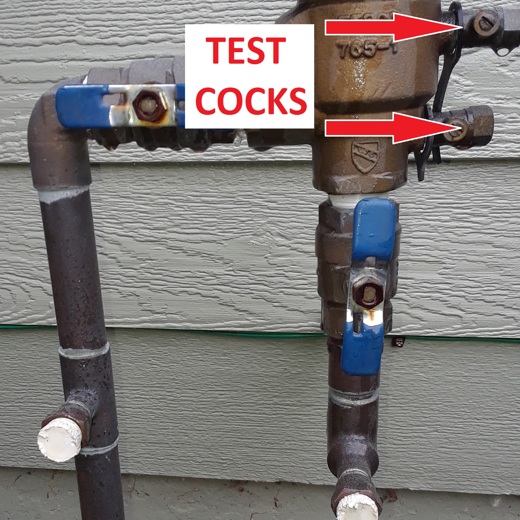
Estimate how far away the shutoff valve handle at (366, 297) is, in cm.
36.8
